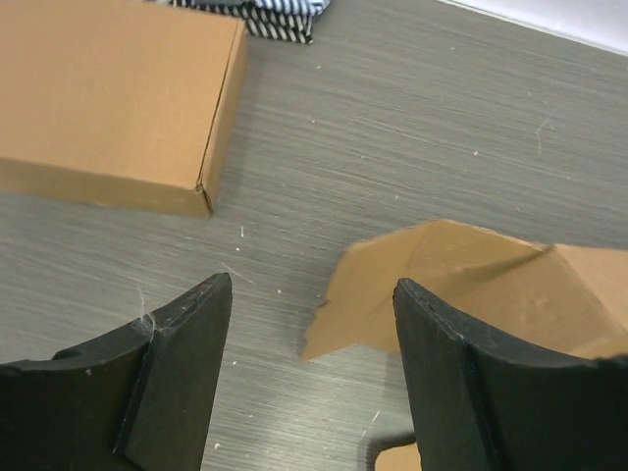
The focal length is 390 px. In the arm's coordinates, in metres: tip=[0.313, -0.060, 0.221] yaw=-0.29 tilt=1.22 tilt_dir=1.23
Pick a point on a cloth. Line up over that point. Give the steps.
Cloth: pixel (267, 24)
Going straight down, the gripper lands at: (277, 332)
Offset right in the picture: about -0.027 m
Offset up in the picture: about 0.331 m
Picture right, in the arm's axes = (cos(yaw), sin(yaw)) = (cos(-0.29), sin(-0.29)) = (0.958, -0.286)
Picture up, in the arm's axes = (-sin(yaw), cos(yaw)) = (0.286, 0.958)
Move = offset right * picture right + offset up * picture up = -0.027 * (0.958, -0.286) + 0.331 * (0.286, 0.958) = (0.069, 0.325) m
New position = tip + move = (0.313, -0.060) + (0.069, 0.325) = (0.382, 0.265) m
Distance to move = sqrt(0.069^2 + 0.325^2) = 0.332 m
Already lined up (within 0.02 m)? 0.332 >= 0.02, so no
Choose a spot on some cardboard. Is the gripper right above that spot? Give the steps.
Cardboard: pixel (121, 88)
Going straight down, the gripper lands at: (277, 332)
Offset right in the picture: about -0.145 m
Offset up in the picture: about 0.192 m
Picture right, in the arm's axes = (cos(yaw), sin(yaw)) = (cos(-0.29), sin(-0.29)) = (0.958, -0.286)
Picture up, in the arm's axes = (-sin(yaw), cos(yaw)) = (0.286, 0.958)
Move = offset right * picture right + offset up * picture up = -0.145 * (0.958, -0.286) + 0.192 * (0.286, 0.958) = (-0.084, 0.225) m
New position = tip + move = (0.313, -0.060) + (-0.084, 0.225) = (0.229, 0.165) m
Distance to move = sqrt((-0.084)^2 + 0.225^2) = 0.240 m
Lined up (within 0.02 m)? 0.240 >= 0.02, so no
